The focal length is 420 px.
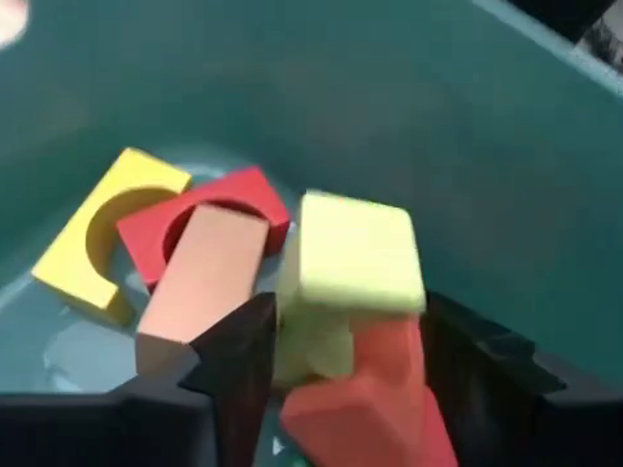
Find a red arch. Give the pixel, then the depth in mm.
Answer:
(236,206), 166 mm

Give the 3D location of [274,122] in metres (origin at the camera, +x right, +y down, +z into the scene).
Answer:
(-0.015, -0.045, 0.172)

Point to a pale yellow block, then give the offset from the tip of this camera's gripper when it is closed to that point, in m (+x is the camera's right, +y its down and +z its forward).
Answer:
(344, 265), offset (-0.002, -0.011, -0.010)

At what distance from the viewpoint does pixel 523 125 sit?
11.5 cm

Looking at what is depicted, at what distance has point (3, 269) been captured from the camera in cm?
16.0

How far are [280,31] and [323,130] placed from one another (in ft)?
0.124

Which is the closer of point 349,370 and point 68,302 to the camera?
point 349,370

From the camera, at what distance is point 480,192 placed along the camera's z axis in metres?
0.137

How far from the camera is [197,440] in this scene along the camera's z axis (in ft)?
0.175

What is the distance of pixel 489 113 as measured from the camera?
119mm

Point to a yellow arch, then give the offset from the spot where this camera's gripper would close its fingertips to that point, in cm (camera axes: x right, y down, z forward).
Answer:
(104, 240), offset (-9.2, -1.6, 5.6)

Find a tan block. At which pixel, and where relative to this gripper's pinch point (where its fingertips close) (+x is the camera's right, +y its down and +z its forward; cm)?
[196,280], offset (-4.7, -0.4, 2.7)

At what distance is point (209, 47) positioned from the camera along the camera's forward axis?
15.4 cm

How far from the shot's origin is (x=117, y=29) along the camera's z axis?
5.51 inches

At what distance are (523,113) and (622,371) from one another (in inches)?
3.92

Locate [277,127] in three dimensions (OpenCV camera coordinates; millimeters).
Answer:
(-14, -44, 174)

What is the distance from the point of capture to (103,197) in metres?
0.158

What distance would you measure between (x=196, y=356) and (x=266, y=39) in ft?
0.380

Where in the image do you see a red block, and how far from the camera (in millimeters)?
(378, 388), 108 millimeters

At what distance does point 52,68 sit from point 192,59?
0.154 feet

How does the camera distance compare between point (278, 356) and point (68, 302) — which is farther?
point (68, 302)

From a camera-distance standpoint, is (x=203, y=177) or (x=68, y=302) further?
(x=203, y=177)
